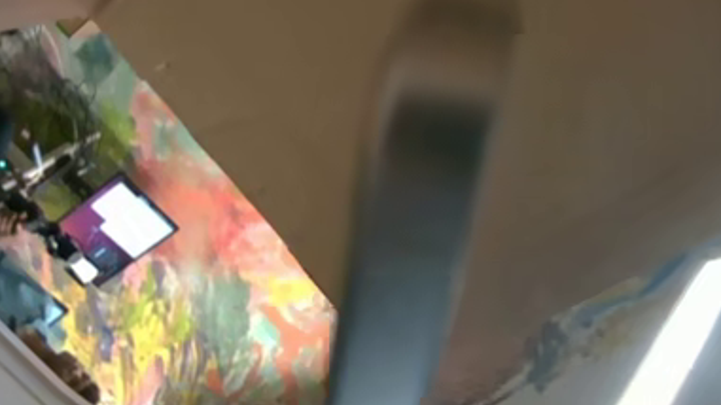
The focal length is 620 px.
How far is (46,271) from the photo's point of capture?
251.0cm

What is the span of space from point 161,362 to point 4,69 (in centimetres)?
136.4

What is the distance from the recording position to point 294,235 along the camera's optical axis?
3.234 ft

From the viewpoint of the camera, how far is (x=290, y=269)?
107.50 inches

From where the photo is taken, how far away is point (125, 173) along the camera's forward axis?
2459 mm

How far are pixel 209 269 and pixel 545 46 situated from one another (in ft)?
6.97

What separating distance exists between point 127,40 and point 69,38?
1.53 metres

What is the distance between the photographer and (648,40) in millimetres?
802

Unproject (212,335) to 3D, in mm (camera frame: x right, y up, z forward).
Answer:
(-672, -612, 2796)

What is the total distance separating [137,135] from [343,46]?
176.2 cm

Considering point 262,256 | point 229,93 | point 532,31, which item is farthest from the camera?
point 262,256

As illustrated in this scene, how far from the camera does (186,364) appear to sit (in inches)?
111.22

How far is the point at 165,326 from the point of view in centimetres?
274.2

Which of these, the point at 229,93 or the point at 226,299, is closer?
the point at 229,93

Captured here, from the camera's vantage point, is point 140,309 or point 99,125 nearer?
point 99,125

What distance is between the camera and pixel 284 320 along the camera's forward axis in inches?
110.83

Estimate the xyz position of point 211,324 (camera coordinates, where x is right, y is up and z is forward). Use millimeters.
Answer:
(-674, -556, 2775)

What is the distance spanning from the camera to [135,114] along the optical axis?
7.831ft

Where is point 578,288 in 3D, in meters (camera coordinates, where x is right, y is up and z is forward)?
(0.345, -0.137, 0.950)

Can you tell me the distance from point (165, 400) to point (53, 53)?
159.0 cm

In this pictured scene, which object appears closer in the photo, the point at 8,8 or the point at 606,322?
the point at 8,8

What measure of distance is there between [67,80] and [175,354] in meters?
1.26

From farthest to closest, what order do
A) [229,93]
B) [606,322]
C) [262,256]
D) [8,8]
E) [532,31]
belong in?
1. [606,322]
2. [262,256]
3. [229,93]
4. [532,31]
5. [8,8]
